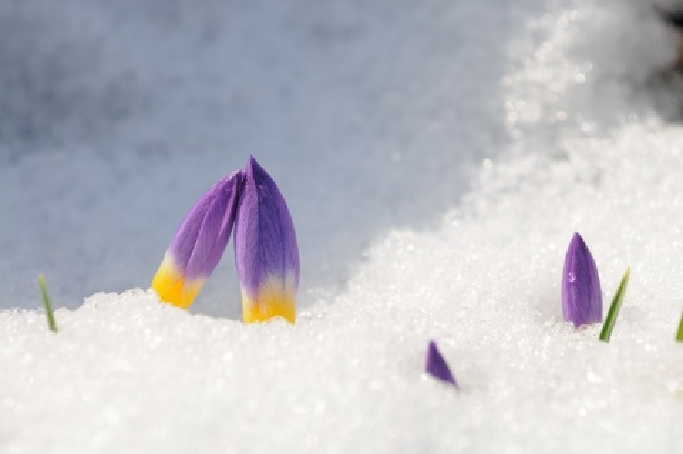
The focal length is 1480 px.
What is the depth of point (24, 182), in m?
0.466
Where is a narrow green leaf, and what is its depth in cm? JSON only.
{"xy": [615, 308], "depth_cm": 33.8}
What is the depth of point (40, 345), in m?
0.342
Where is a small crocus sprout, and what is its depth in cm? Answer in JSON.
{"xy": [265, 249], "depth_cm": 35.2}
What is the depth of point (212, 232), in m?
0.358
